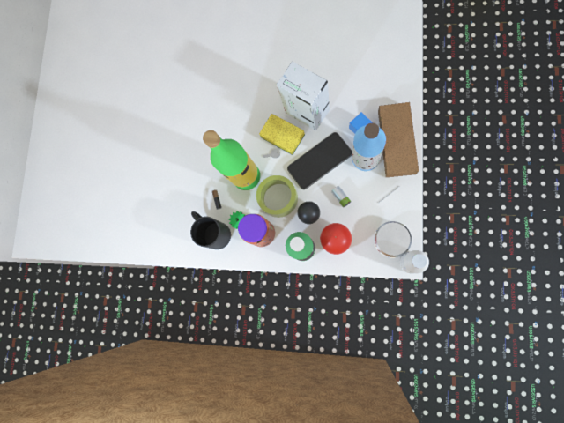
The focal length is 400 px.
Can you tell how far the phone at (319,160) is from the camera in cm? Roughly is fine. Answer: 103 cm
For this image, determine the depth of the can at (392,239). In cm, please. Roughly is fine. Answer: 95 cm
How much further from the lens than the bottle at (232,160) is the surface at (135,116) in cm? Roughly is fine. Answer: 29 cm
Find the depth of the surface at (336,245). In cm, please. Roughly is fine. Answer: 93 cm
Checking: how far is the surface at (408,171) from my camera right now in cm? Roughly is fine. Answer: 97 cm
